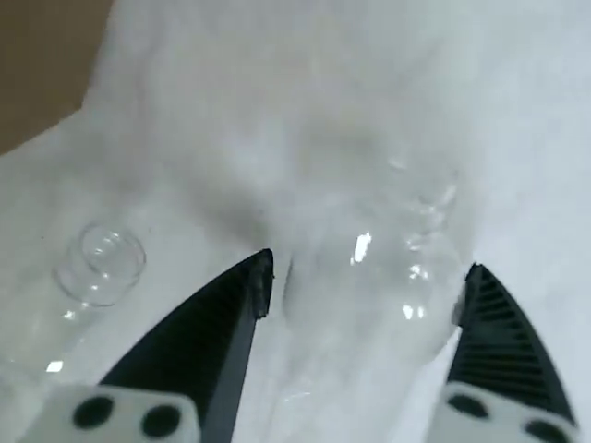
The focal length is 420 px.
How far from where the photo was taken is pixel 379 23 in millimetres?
113

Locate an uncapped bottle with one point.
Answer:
(403, 286)

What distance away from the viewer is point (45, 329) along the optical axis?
6.59 inches
